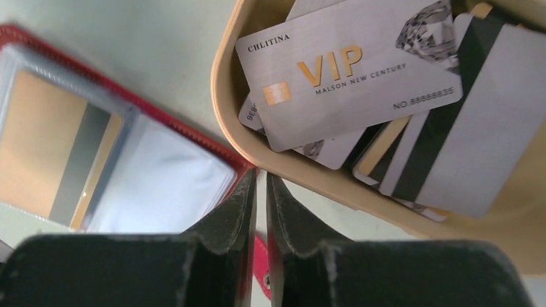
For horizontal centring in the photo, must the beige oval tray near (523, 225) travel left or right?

Left.

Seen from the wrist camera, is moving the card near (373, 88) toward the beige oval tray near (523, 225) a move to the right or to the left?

Right.

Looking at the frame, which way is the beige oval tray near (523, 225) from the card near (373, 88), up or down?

Down.

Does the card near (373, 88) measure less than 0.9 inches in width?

Nope.

